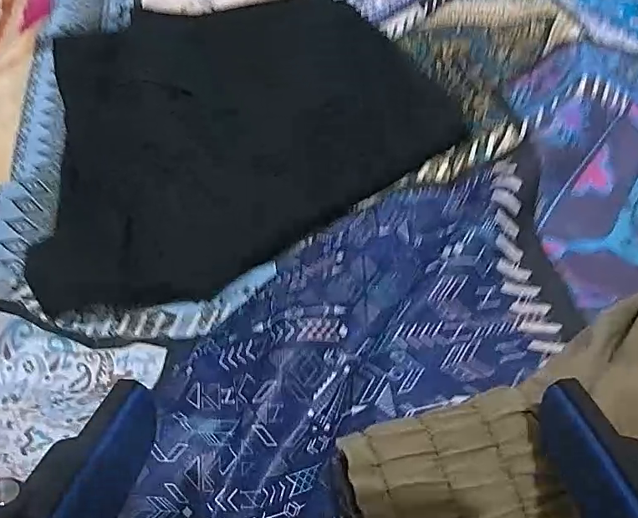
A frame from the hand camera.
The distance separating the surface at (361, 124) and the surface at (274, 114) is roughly 6 cm.
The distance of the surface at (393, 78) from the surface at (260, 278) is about 16 cm.
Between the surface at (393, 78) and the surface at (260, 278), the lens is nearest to the surface at (260, 278).
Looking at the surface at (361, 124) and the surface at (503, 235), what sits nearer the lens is the surface at (503, 235).
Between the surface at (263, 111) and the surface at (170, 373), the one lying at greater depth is the surface at (263, 111).
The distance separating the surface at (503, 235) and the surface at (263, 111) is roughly 19 cm.
